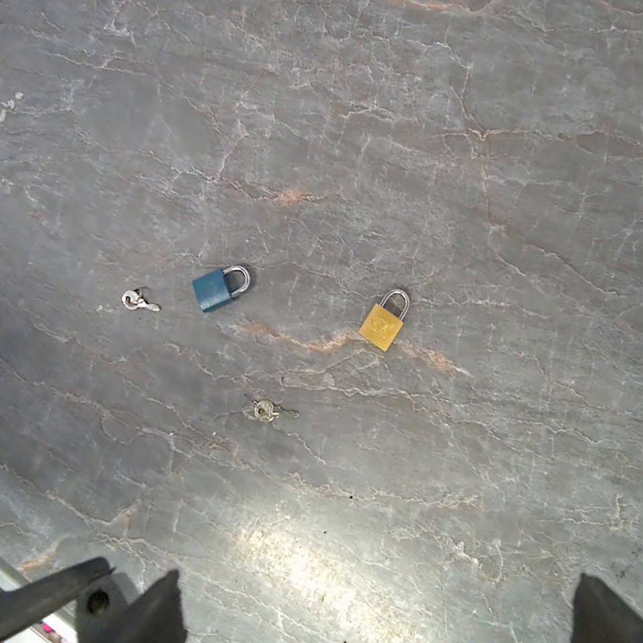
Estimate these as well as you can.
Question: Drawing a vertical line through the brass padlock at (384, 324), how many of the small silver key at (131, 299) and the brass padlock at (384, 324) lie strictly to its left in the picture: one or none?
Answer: one

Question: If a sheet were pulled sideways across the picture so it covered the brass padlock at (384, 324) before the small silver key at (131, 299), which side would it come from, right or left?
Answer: right

